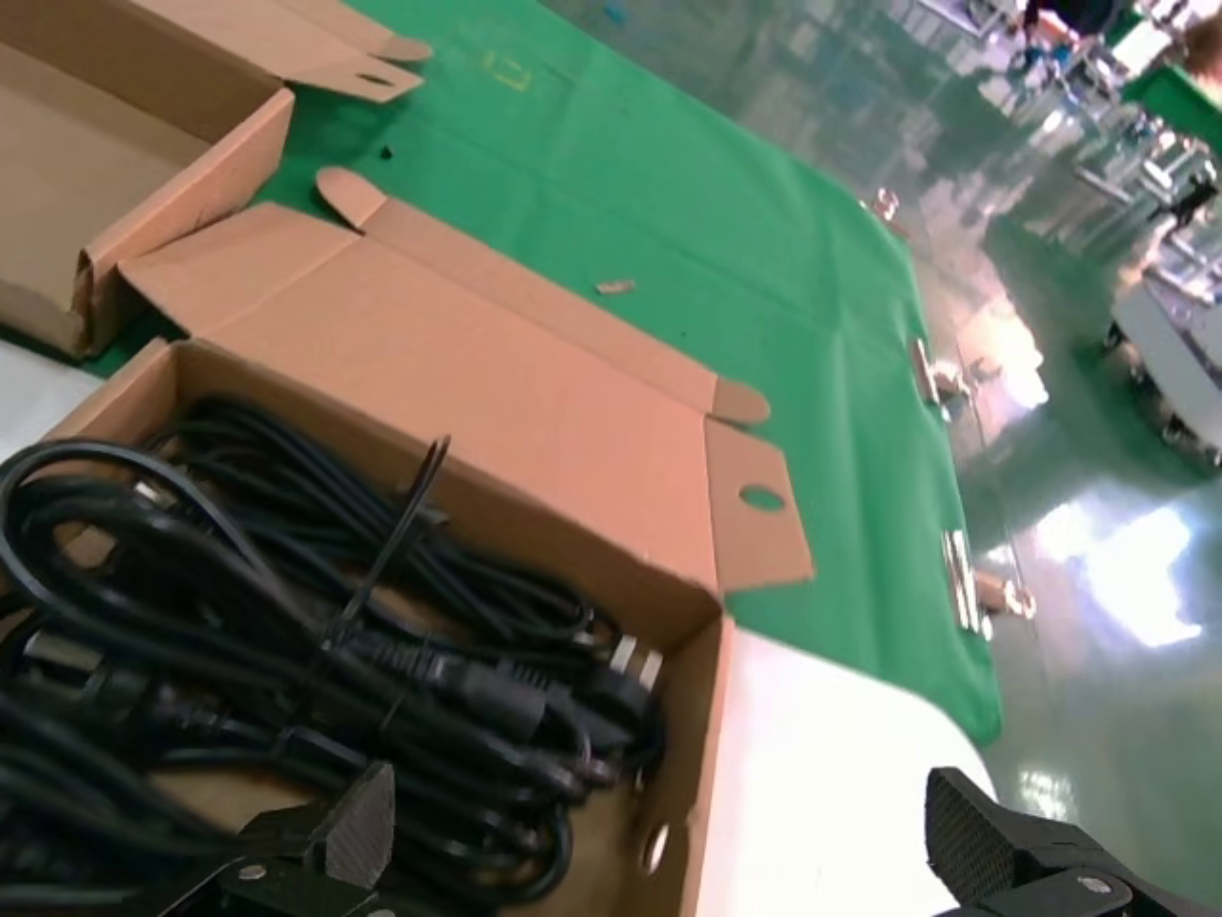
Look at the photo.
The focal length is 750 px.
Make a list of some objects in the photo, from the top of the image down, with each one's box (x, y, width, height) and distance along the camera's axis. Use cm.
open cardboard box: [0, 0, 428, 357], 39.9 cm
green cloth: [262, 0, 739, 743], 58.0 cm
green cloth: [1123, 67, 99, 88], 422.5 cm
open cardboard box: [52, 204, 761, 713], 34.5 cm
metal clamp: [909, 338, 32, 67], 66.2 cm
black power cable: [0, 399, 664, 514], 23.0 cm
metal clamp: [941, 529, 52, 111], 51.1 cm

